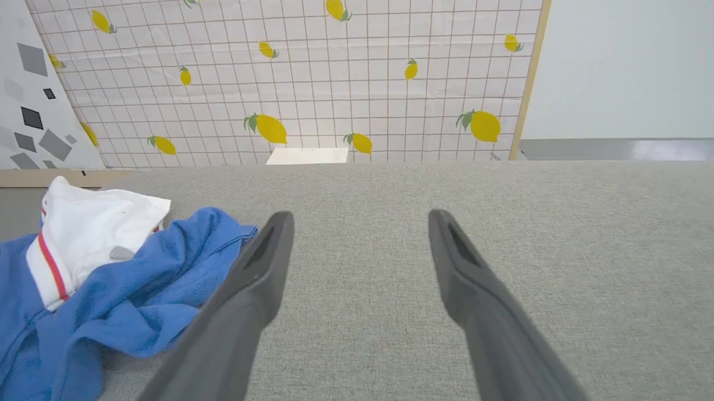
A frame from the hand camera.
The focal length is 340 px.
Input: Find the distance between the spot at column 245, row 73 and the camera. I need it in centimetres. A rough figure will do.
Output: 87 cm
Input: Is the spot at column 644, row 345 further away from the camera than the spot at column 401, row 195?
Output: no
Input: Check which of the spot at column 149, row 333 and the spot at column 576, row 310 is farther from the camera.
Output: the spot at column 576, row 310
